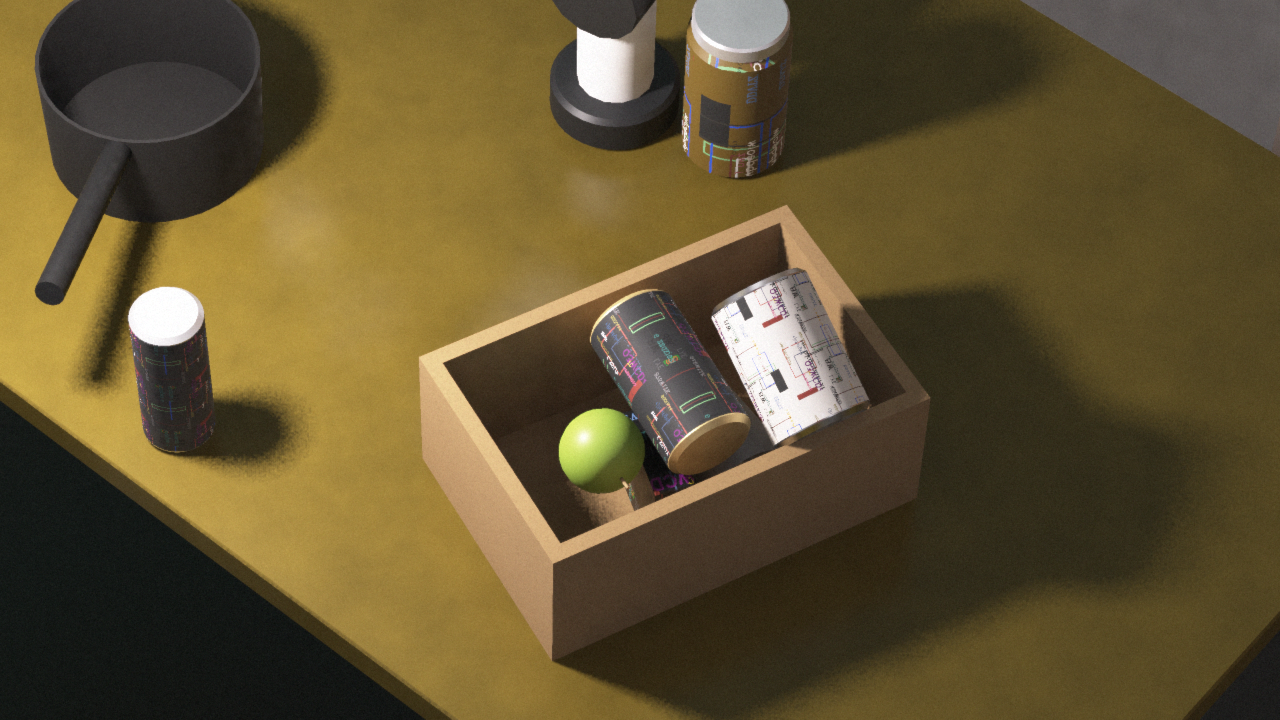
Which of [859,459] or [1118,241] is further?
[1118,241]

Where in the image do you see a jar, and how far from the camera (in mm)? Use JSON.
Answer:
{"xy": [736, 85], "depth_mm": 2846}

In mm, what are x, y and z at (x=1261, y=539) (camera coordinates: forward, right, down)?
(2739, 448, 130)

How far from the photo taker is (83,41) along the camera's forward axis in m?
2.939

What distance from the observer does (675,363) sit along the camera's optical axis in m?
2.639

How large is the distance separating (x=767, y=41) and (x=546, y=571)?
478mm

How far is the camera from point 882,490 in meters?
2.721

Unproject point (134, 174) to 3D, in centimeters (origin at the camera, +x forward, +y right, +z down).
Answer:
(284.9, -37.9, -13.9)

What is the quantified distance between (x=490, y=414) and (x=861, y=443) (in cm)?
27.9

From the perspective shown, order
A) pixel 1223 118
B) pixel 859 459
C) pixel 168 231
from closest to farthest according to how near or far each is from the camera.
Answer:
1. pixel 859 459
2. pixel 168 231
3. pixel 1223 118

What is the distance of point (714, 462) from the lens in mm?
2663

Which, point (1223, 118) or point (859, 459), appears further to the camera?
point (1223, 118)

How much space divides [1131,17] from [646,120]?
1209 mm

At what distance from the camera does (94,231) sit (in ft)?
9.046

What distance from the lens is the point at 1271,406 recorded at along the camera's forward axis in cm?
281.3

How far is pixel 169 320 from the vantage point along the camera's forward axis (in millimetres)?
2668

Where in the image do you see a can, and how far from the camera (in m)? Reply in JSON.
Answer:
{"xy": [789, 357], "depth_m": 2.617}

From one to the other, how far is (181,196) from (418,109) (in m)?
0.211

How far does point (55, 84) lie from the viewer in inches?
115.24
